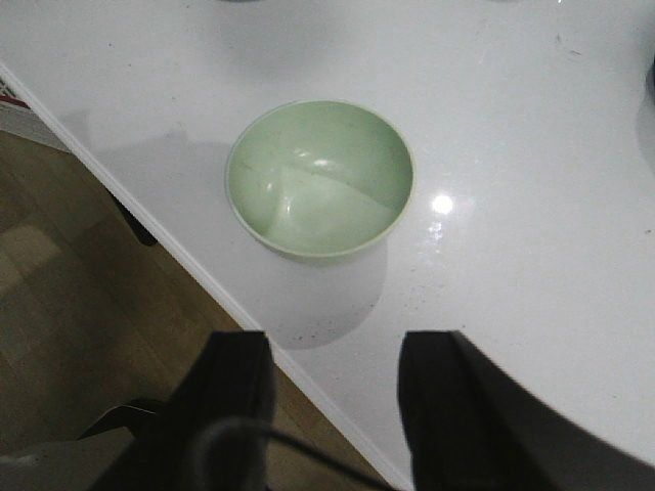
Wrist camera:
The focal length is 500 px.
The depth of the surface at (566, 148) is 0.434 meters.
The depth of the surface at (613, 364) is 0.348 meters.
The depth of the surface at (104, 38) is 0.496 meters.
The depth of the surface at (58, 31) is 0.501 meters.
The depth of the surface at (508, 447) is 0.074 meters.
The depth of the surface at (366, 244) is 0.317 meters.
